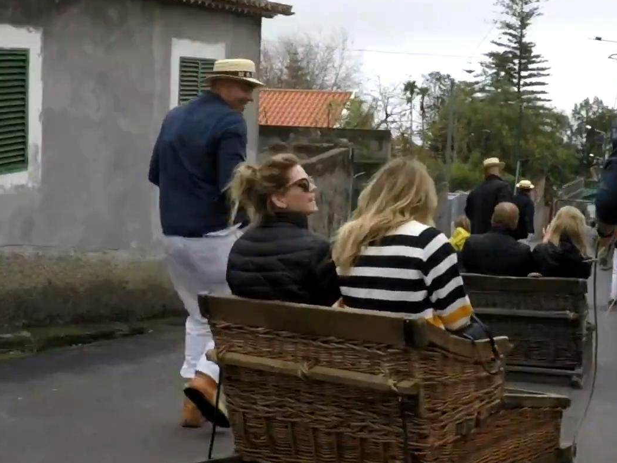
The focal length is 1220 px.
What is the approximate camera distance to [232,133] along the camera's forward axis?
6723 millimetres

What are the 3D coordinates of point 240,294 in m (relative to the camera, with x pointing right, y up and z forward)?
(-0.30, -0.28, 5.35)

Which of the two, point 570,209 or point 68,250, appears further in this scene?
point 68,250

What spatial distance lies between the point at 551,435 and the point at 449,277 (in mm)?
1306

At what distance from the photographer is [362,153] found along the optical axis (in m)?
29.6

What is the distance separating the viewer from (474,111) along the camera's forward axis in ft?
259

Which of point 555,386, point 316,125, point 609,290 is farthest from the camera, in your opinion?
point 316,125

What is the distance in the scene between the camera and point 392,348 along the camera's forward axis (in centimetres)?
469

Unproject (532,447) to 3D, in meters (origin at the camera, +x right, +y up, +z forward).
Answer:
(1.06, -1.02, 5.73)

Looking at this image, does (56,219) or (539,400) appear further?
(56,219)

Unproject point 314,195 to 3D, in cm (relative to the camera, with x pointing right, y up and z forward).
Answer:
(3, 17, 558)

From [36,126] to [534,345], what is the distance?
489cm

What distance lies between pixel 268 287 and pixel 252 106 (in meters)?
11.1

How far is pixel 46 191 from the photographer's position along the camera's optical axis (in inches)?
434

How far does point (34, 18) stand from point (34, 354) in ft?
9.73

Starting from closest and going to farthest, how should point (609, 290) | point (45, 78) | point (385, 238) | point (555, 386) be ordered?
point (385, 238) → point (555, 386) → point (45, 78) → point (609, 290)

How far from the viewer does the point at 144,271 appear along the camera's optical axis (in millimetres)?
12304

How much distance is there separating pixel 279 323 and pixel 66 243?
6624 millimetres

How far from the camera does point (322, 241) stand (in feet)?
17.3

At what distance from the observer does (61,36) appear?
11.0 meters

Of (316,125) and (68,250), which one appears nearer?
(68,250)

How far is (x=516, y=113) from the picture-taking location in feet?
261

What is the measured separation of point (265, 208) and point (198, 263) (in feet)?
4.85
